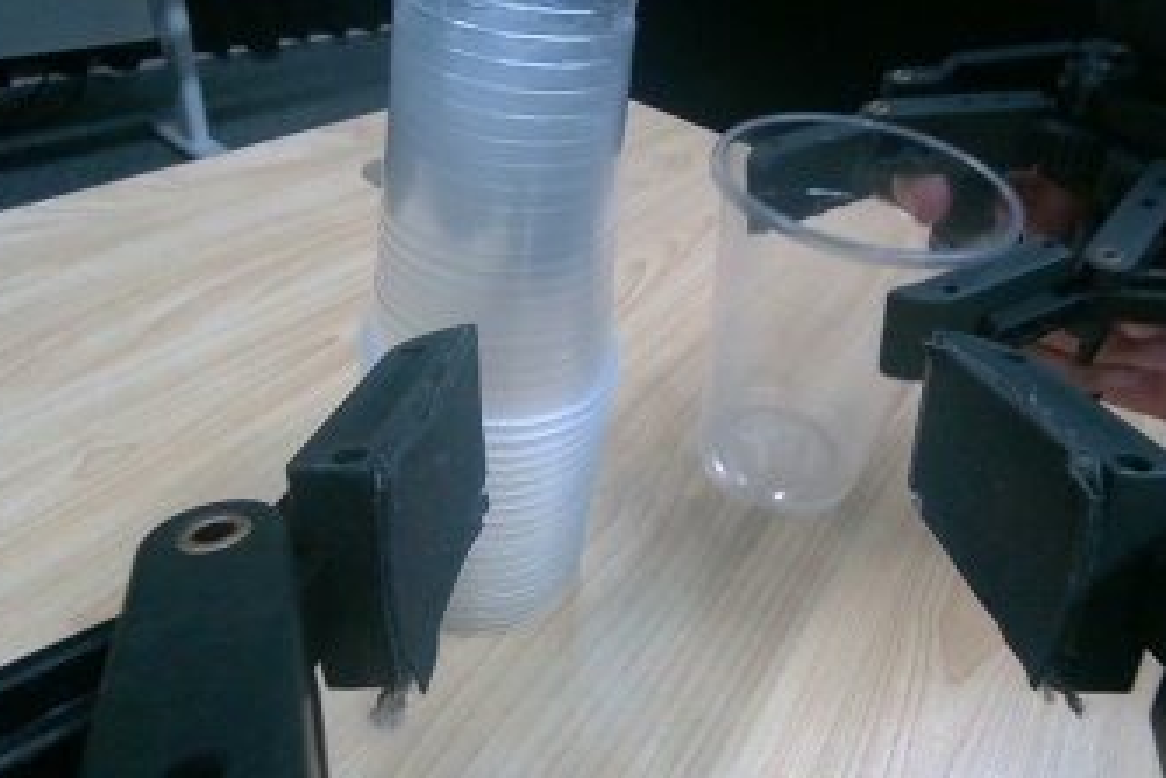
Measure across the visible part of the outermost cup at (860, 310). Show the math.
Real size ≈ 9.8 cm
Endpoints: (852, 486), (870, 120)
Size in the image = √((870 − 852)² + (486 − 120)²) = 366 px
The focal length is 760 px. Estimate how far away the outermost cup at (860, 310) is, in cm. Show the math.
Depth = focal length × real size / size in the image = 760 × 9.8 / 366 = 20.3 cm
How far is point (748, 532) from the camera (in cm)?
29.1
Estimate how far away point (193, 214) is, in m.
0.41
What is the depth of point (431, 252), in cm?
16.9
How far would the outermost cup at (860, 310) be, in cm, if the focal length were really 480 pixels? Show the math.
Depth = focal length × real size / size in the image = 480 × 9.8 / 366 = 12.9 cm
